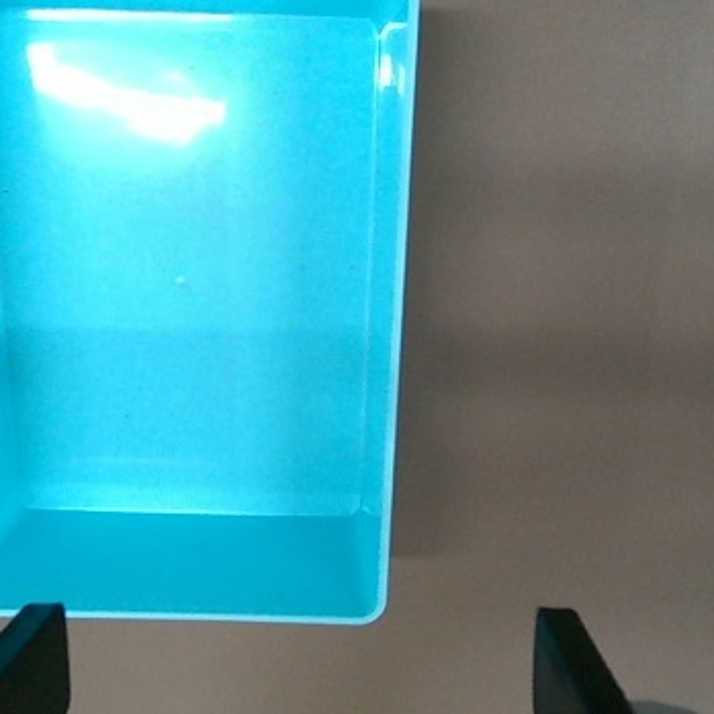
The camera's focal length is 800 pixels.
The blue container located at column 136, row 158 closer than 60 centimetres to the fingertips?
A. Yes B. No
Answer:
A
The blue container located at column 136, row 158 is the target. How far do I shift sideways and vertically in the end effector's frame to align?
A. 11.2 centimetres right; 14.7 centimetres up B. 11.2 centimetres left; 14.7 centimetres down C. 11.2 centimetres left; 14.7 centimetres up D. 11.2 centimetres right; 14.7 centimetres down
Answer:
C
